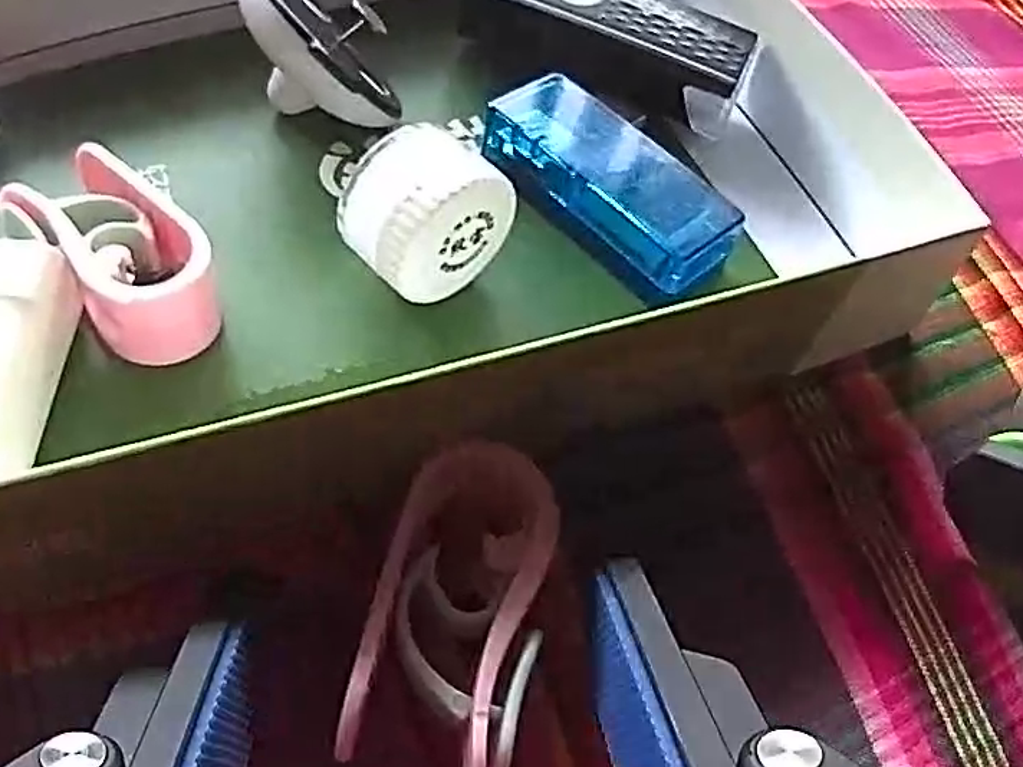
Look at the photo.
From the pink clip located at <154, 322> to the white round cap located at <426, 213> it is 4.8 centimetres.
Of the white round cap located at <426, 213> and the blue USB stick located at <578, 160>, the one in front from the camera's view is the white round cap.
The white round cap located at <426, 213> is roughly 3.0 centimetres across.
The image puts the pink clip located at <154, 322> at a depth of 14.0 centimetres.
